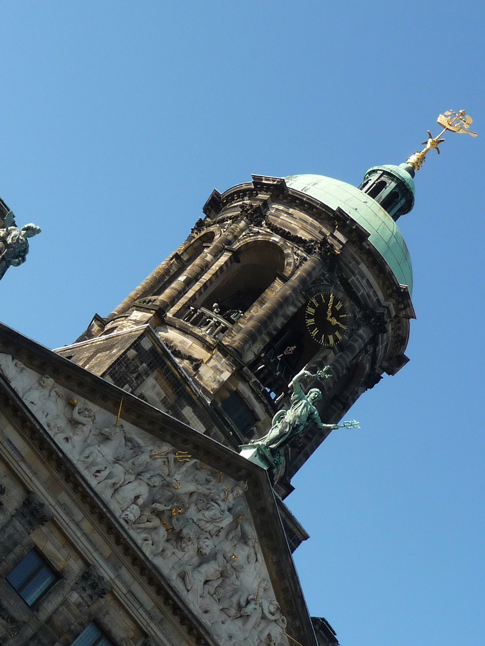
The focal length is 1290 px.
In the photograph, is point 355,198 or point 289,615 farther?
point 355,198

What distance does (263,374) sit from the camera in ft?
159

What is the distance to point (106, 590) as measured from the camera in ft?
113

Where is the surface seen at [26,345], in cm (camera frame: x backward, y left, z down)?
(-3387, 571, 59)

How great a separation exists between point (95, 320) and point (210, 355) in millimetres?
4505

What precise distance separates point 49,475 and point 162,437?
3.93m

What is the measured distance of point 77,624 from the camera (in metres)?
33.7

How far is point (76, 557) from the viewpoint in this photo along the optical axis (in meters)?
34.2

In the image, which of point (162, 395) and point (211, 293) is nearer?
point (162, 395)

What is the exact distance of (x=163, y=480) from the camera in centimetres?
3627

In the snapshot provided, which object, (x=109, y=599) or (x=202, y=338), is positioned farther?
(x=202, y=338)

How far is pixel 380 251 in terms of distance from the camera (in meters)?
52.8

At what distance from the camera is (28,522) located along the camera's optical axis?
3332 cm

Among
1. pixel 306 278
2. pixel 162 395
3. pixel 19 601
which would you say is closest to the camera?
pixel 19 601

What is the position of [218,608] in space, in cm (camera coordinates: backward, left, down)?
(-3642, 67, 819)

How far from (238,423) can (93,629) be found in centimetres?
1358

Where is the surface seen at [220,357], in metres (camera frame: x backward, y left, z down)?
(-45.95, 0.79, 1.23)

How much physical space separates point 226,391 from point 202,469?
8.47 m

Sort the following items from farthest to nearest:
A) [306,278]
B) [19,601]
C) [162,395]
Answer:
1. [306,278]
2. [162,395]
3. [19,601]

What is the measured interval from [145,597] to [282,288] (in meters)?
16.8

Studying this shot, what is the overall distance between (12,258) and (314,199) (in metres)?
16.2

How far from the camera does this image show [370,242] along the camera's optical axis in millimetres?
51938

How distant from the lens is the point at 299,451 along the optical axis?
50123 mm
